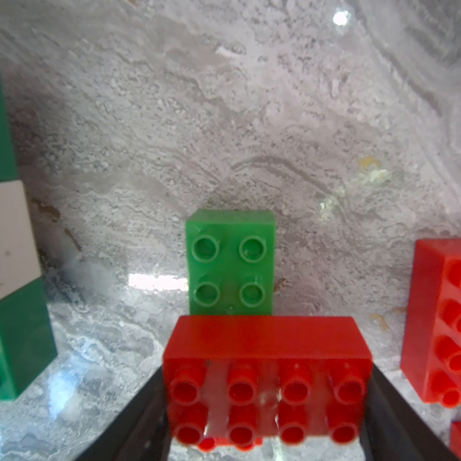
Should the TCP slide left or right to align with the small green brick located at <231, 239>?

left

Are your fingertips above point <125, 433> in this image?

yes

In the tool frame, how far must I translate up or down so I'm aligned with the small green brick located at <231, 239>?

44 mm up

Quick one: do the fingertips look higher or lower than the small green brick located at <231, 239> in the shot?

lower

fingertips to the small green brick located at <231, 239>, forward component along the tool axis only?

16 mm

